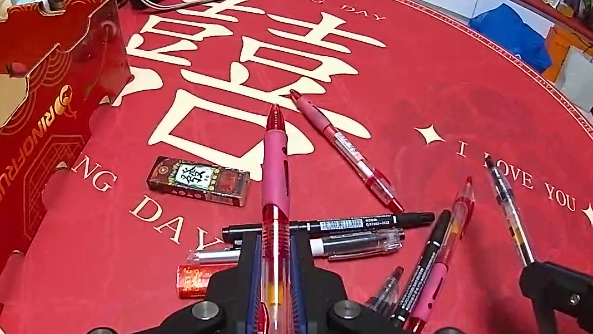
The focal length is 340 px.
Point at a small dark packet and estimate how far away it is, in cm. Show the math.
Position in the image: (199, 179)
Edge pixels: (195, 198), (201, 163)
Size in the image = sqrt((201 - 195)^2 + (198 - 163)^2) = 36 px
Physical size: about 2.5 cm
Distance from the camera = focal length * physical size / size in the image = 340 * 2.5 / 36 = 23.6 cm
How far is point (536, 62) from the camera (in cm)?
112.2
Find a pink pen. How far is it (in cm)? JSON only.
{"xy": [440, 257], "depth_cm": 19.0}
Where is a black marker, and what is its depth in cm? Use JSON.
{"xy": [338, 225], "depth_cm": 20.3}
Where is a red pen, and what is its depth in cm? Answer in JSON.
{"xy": [340, 148], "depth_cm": 25.3}
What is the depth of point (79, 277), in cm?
17.9
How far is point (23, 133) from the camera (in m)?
0.17
